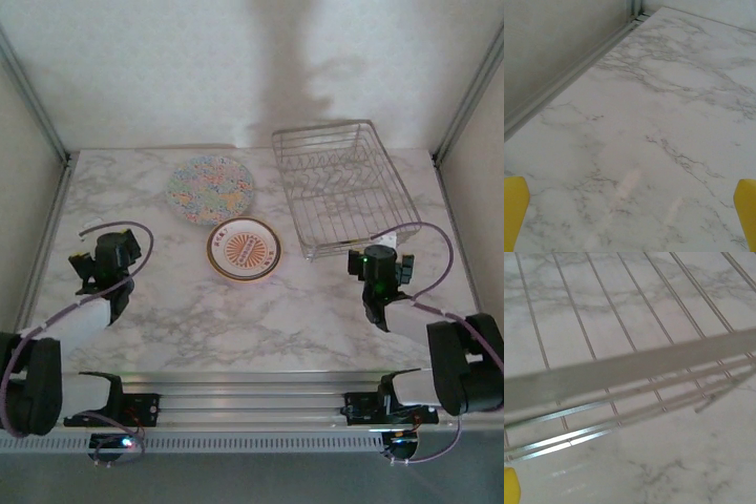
Prompt: My fingers vs the dish rack located at (636,360): how far apart, left to right?
Response: 0.5 cm to the left

Prompt: In camera terms, does the TCP go up or down to point at the dish rack located at (636,360)?
Response: up

